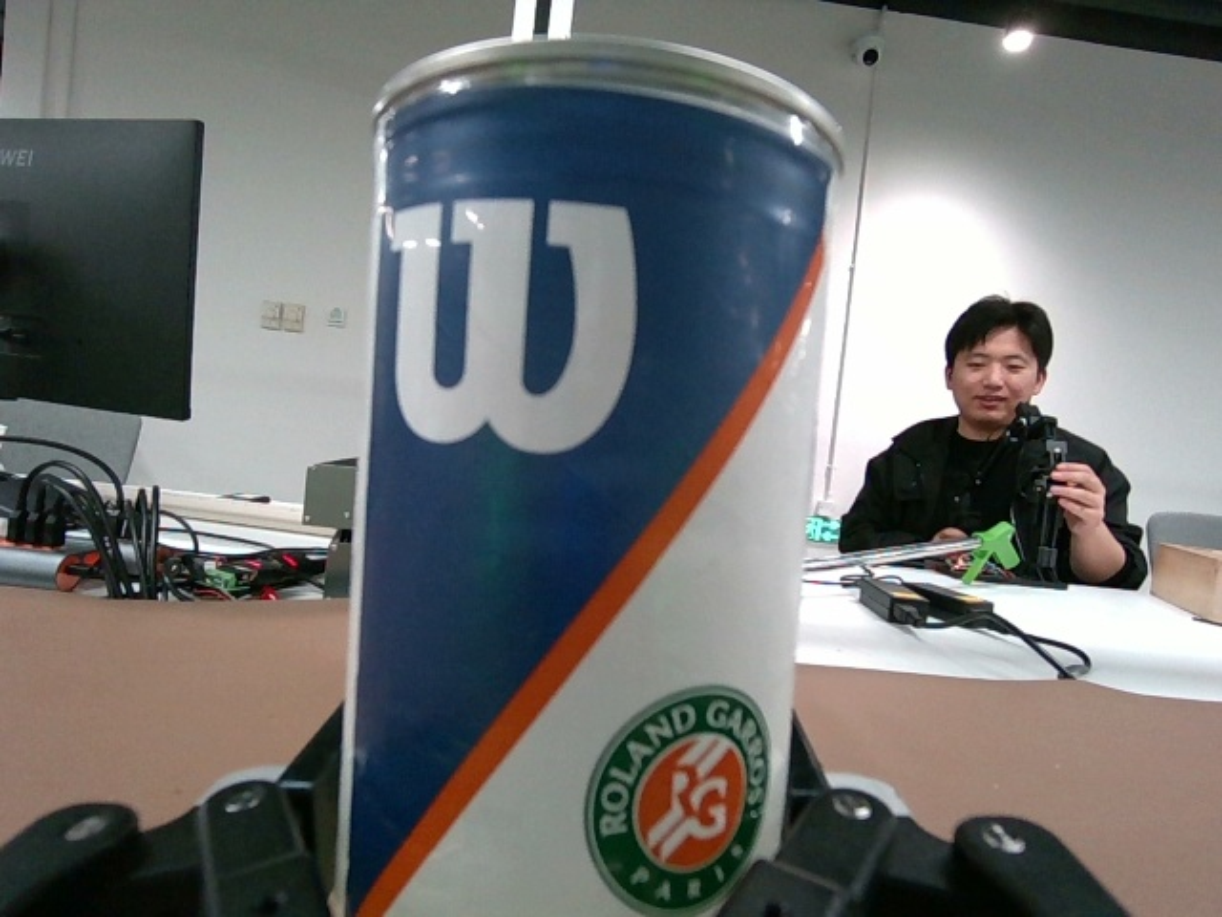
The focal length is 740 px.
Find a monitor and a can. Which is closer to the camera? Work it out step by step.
Monitor: at (100, 195), depth ≈ 78.7 cm
Can: at (600, 209), depth ≈ 8.5 cm
Depths: 8.5 < 78.7
Closer to the camera: can
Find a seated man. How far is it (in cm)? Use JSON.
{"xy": [957, 476], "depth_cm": 142.2}
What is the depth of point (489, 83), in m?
0.087
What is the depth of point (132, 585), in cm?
58.5
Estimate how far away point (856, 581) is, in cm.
98.1
